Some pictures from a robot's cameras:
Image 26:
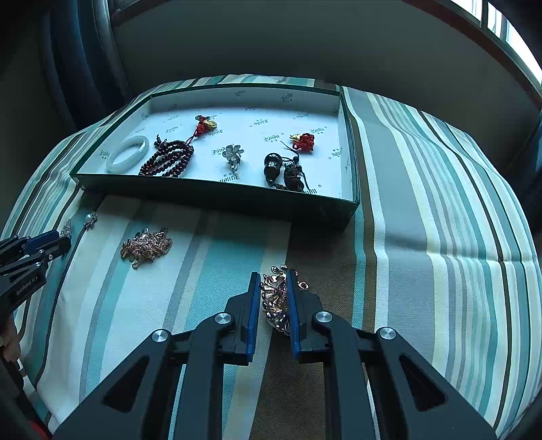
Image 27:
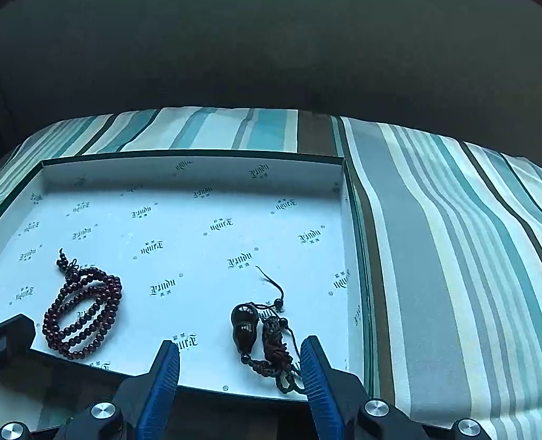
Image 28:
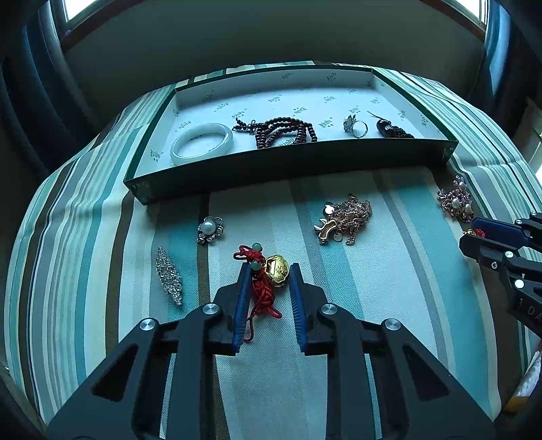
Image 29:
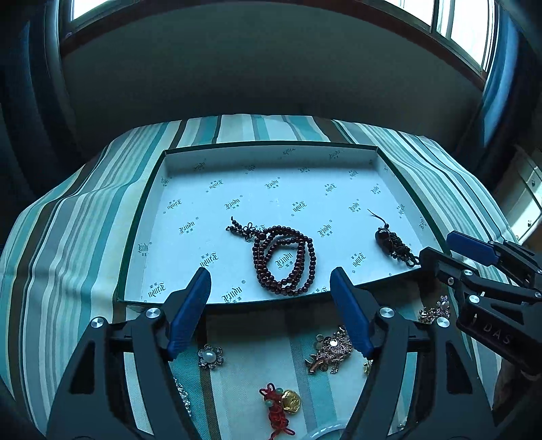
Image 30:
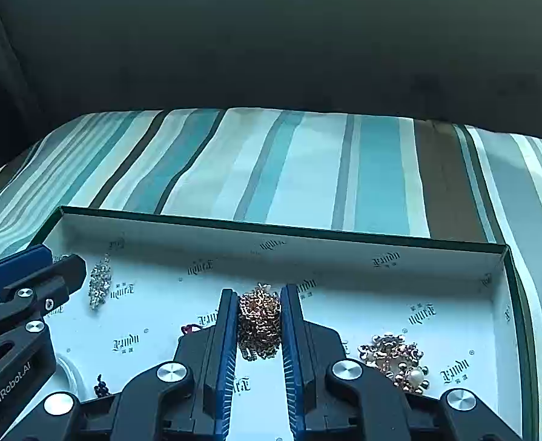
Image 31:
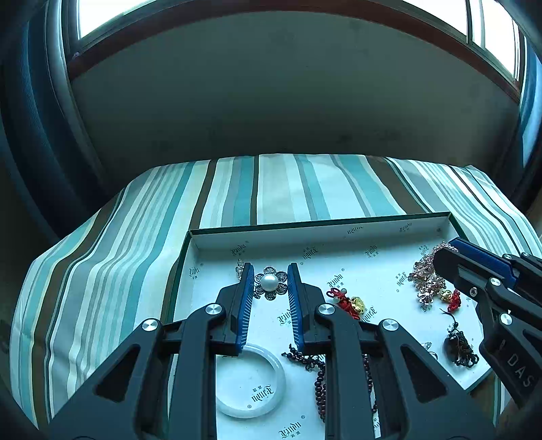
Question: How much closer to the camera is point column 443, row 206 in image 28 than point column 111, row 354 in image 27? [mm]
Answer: 33

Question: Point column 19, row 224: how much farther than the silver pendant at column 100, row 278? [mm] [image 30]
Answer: 83

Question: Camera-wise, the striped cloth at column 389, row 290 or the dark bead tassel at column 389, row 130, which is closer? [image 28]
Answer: striped cloth

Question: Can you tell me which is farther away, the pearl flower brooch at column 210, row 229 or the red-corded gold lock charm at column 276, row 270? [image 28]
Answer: pearl flower brooch

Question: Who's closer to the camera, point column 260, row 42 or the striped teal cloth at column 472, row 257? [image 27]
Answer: striped teal cloth at column 472, row 257

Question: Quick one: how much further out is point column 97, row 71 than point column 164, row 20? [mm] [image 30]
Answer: 99

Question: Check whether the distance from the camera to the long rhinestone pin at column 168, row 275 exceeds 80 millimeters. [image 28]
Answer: Yes

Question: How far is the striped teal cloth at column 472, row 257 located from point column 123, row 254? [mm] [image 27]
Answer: 297

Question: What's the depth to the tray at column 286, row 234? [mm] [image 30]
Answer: 226

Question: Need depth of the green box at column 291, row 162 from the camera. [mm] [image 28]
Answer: 153

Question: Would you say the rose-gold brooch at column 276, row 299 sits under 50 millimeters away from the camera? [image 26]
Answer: No

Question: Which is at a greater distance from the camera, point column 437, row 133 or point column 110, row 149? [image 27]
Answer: point column 437, row 133

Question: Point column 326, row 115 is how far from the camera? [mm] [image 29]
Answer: 683

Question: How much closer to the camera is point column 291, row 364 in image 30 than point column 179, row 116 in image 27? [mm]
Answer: 354

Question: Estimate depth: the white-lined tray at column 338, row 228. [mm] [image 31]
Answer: 208

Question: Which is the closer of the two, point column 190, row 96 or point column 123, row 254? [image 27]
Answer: point column 123, row 254

